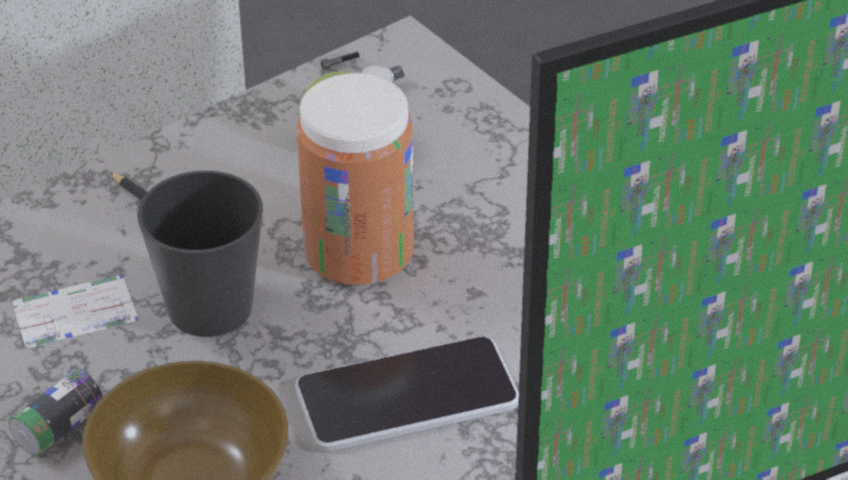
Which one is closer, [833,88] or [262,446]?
[833,88]

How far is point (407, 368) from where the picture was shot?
1.468m

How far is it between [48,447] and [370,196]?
0.964 feet

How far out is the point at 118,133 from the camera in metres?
2.104

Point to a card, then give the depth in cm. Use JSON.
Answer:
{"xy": [74, 311], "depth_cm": 152.4}

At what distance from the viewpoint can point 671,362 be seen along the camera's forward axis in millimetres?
1061

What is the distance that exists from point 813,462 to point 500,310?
39.0 cm

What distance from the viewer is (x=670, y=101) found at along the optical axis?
93.5 centimetres

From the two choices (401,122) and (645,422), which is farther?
(401,122)

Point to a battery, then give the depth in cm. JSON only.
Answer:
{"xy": [55, 412], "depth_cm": 140.7}

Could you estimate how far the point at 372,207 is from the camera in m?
1.488

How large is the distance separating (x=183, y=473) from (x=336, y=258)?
0.717 ft

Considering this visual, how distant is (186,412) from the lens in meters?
1.425

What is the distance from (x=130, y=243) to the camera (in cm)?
158.2

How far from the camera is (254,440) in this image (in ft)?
4.615

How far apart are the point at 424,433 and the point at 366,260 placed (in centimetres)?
15.8

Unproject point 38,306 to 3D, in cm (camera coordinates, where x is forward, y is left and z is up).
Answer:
(152.8, 29.3, -5.0)

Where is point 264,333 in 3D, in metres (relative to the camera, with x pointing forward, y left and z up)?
(1.507, 0.119, -0.070)

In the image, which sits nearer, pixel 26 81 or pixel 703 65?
pixel 703 65
